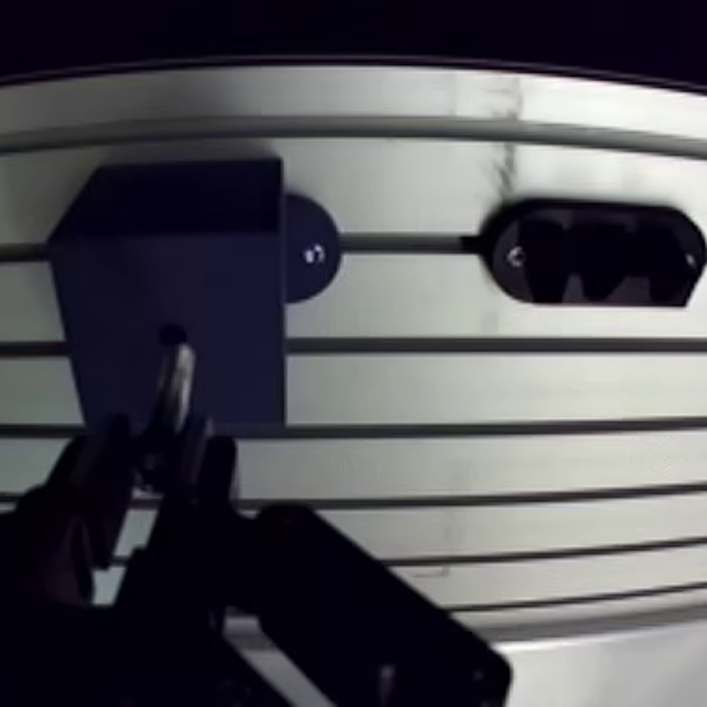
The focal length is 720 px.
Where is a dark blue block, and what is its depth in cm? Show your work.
Location: (166, 239)
Edges: (59, 294), (283, 291)
Size in the image = sqrt((283 - 59)^2 + (294 - 291)^2) = 224 px
Real size: about 7.3 cm
Depth = focal length * real size / size in the image = 720 * 7.3 / 224 = 23.5 cm
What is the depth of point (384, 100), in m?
0.256
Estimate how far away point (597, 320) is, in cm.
30.9
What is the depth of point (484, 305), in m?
0.307
